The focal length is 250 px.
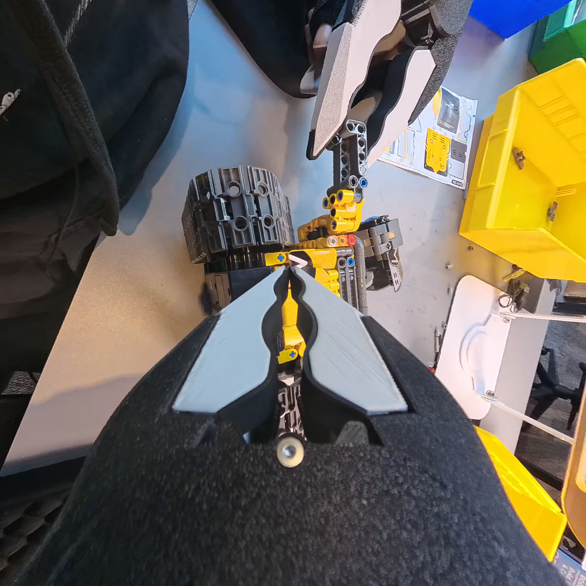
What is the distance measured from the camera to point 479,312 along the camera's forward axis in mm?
408

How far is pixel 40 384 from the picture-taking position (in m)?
0.189

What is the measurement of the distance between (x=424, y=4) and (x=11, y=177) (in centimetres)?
24.2

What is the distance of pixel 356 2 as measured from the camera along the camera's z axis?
0.126 m

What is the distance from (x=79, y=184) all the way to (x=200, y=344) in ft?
0.459

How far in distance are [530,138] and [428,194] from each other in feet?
0.740

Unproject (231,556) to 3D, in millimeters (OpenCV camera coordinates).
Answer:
(-10, 42, 39)

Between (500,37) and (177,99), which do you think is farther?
(500,37)

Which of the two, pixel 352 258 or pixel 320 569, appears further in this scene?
pixel 352 258

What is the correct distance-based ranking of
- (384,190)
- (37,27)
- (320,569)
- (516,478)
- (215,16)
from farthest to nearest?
1. (516,478)
2. (384,190)
3. (215,16)
4. (37,27)
5. (320,569)

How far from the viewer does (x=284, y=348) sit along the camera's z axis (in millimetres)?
147

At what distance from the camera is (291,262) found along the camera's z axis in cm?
15.9

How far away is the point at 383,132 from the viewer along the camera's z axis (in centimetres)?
16.5

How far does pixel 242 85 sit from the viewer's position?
234 millimetres

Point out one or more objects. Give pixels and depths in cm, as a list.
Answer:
- printed instruction sheet (428, 142): 33.7 cm
- beam (352, 155): 15.6 cm

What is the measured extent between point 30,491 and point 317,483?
0.258m

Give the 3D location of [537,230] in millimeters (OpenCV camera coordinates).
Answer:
(286, -73, 288)

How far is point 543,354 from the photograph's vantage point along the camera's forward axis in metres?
1.787
